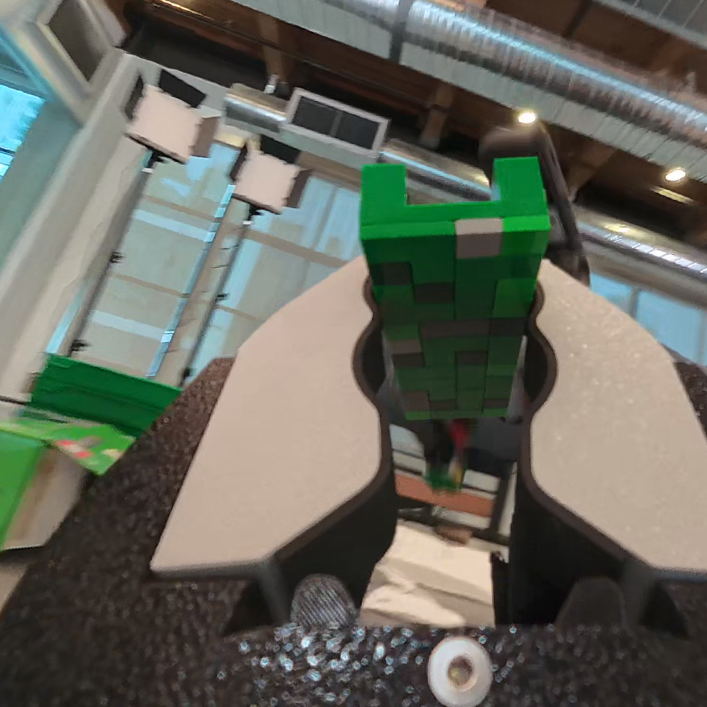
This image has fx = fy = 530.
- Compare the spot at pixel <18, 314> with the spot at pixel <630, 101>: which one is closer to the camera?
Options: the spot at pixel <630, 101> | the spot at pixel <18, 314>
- the spot at pixel <630, 101>
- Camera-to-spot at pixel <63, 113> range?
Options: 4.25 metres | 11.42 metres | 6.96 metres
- 4.25 metres
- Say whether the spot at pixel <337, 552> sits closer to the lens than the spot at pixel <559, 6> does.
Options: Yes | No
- Yes
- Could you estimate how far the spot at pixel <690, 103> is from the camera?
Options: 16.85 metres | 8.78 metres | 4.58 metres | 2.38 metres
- 2.38 metres
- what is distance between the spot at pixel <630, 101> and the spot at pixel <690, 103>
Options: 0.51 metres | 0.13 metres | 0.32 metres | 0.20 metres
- 0.32 metres
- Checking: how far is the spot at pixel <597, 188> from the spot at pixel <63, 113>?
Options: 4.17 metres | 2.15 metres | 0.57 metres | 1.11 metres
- 4.17 metres
